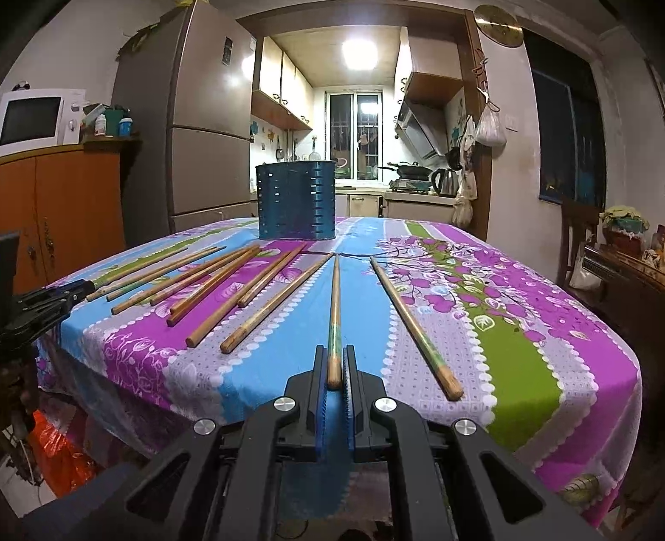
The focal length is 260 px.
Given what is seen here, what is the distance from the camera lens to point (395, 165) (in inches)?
82.17

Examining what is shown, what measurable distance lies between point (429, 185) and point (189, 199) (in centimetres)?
180.8

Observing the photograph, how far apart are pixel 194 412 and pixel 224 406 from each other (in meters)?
0.025

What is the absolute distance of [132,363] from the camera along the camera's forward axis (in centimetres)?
12.4

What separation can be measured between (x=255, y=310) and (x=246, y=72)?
144.3 centimetres

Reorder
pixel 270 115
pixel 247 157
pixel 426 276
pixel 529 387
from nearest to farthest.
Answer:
1. pixel 529 387
2. pixel 426 276
3. pixel 247 157
4. pixel 270 115

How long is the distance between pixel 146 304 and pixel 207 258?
0.537 ft

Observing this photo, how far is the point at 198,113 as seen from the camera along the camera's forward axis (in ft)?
2.720

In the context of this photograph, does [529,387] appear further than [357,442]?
Yes

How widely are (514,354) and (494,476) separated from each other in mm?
106

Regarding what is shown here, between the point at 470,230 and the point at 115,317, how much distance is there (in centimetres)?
159.9

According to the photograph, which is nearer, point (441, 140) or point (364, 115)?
point (441, 140)

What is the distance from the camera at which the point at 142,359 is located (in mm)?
124

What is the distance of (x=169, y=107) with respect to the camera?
708 millimetres

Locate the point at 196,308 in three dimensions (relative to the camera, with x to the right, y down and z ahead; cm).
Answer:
(-11.3, 3.0, 19.6)

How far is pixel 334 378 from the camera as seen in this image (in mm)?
112

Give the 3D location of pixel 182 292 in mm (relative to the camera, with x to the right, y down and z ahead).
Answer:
(-148, 20, 228)

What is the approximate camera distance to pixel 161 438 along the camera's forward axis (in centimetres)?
13.4

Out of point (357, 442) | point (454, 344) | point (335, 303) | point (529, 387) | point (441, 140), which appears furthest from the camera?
point (441, 140)

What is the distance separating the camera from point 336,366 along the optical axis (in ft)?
0.395

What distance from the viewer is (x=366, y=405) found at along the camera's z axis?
0.267 ft

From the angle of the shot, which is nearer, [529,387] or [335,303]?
[529,387]

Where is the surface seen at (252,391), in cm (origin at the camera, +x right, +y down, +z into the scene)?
(-3.8, 5.7, 11.1)
